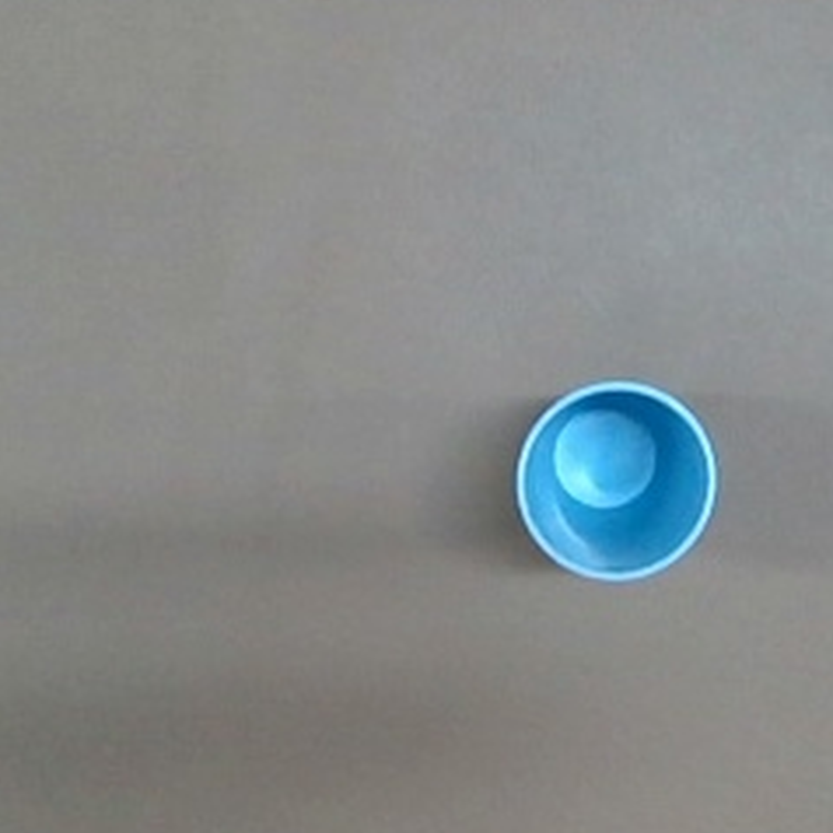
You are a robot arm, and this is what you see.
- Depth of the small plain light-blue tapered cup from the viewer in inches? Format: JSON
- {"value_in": 24.6}
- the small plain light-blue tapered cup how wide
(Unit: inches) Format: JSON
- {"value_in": 3.5}
